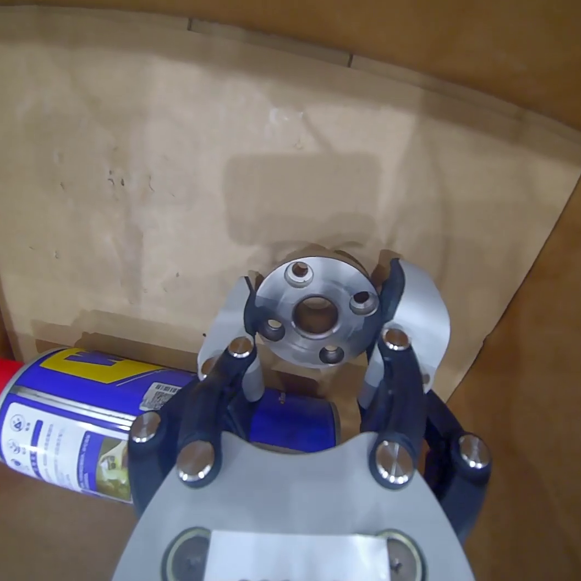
The round metal flange at (316, 316) — how wide is it in reality? Tell me briefly.
The breadth of the round metal flange at (316, 316) is about 47 millimeters.
